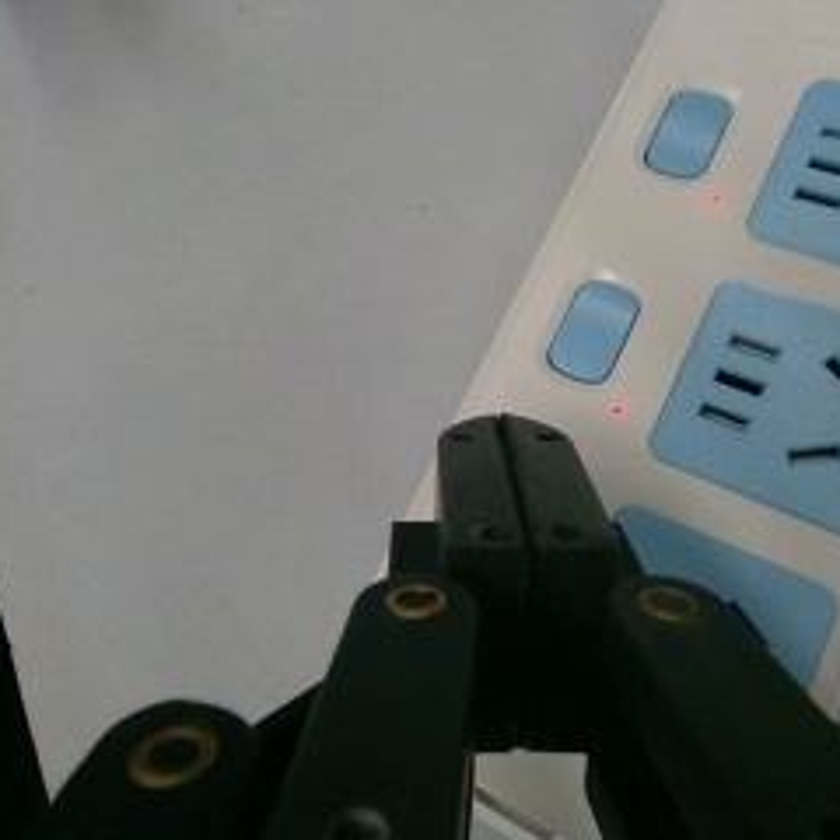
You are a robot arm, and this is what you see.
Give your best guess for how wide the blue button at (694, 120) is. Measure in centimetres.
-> 1.1 centimetres
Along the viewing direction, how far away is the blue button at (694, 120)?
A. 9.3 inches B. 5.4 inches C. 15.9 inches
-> B
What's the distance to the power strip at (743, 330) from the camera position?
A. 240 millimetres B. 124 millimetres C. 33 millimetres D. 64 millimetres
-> B
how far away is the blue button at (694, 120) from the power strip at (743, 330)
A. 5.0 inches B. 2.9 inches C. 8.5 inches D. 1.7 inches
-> D
